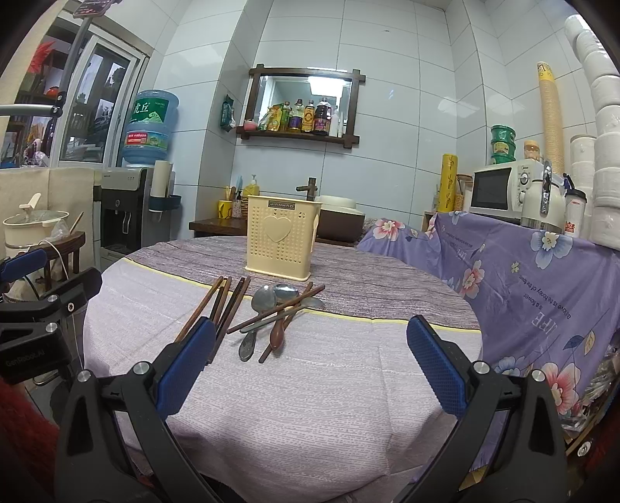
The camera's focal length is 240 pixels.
How far from the camera would you say the point at [272, 331] is in cm? -> 25.6 centimetres
How far from the camera would you say the point at [251, 54] is in cm? -> 121.6 centimetres
How far from the camera would you say the point at [390, 370] is in cm? -> 21.8 centimetres
How far from the camera would you say the point at [190, 182] is in cm? -> 109.1 centimetres
How far from the camera would you say the point at [492, 301] is in cm? -> 59.3 centimetres
How far from the camera would you say the point at [285, 344] is in cm? -> 25.4 centimetres
